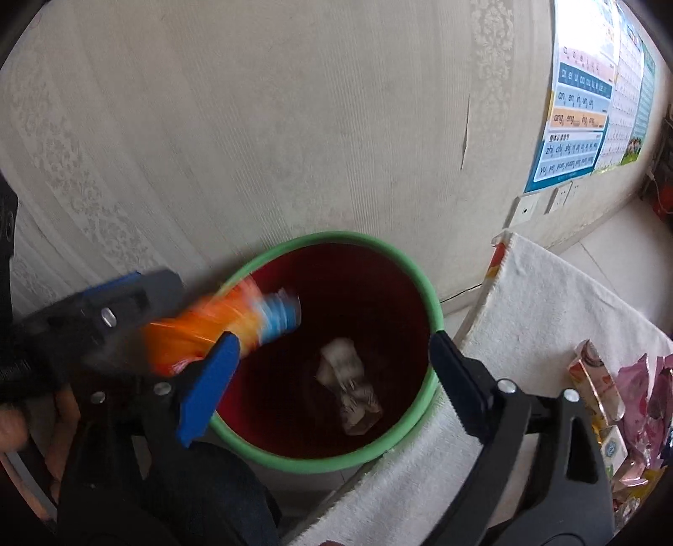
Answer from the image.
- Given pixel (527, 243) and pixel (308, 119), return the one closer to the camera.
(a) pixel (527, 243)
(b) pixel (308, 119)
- (b)
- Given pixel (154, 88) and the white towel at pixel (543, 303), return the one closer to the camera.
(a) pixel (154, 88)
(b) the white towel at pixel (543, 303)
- (a)
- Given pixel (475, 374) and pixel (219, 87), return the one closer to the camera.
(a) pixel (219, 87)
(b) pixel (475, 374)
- (b)
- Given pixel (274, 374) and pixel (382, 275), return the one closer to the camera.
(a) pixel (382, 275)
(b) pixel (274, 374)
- (a)
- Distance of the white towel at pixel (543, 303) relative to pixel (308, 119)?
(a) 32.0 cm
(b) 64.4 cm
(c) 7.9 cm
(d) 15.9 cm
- (a)
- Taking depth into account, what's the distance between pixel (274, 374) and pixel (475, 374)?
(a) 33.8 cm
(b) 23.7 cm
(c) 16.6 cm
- (a)
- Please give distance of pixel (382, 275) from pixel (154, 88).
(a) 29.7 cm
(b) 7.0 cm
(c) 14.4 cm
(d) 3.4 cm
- (a)
